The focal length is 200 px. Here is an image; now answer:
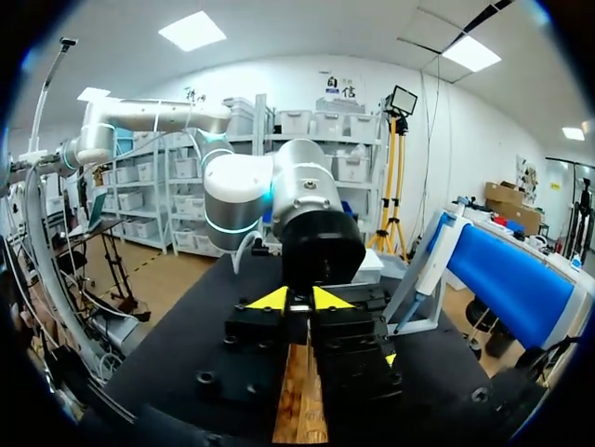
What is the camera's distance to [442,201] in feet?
7.24

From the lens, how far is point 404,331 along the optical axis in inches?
12.87

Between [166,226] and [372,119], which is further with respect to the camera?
[166,226]

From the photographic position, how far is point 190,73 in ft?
6.62

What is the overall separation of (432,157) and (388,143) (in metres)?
1.06

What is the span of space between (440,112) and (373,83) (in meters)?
1.04

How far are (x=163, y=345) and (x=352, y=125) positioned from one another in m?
1.93

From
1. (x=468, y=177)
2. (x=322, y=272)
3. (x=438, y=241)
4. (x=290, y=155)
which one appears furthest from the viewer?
(x=468, y=177)

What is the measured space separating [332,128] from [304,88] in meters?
0.88

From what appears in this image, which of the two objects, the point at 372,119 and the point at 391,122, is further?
the point at 372,119

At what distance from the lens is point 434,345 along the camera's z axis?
27.6cm

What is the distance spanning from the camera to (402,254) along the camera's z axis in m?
2.35

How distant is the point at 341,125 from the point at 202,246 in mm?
1948

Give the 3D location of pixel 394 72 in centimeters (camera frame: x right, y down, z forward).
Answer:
(123.0, -191.8, 184.2)

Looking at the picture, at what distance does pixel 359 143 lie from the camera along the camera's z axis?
1.54m

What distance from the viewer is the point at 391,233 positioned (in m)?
1.89

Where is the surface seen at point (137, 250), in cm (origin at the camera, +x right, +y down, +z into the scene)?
(-240.0, 47.2, 209.0)

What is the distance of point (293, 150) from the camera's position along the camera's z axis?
31.1 cm

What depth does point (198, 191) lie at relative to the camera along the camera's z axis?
7.779 feet

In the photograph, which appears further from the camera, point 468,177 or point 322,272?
point 468,177

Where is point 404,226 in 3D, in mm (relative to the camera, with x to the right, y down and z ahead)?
(1358, 119, 2325)

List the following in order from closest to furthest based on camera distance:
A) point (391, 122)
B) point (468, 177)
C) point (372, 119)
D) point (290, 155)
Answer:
point (290, 155) → point (391, 122) → point (372, 119) → point (468, 177)

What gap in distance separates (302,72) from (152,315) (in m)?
3.01
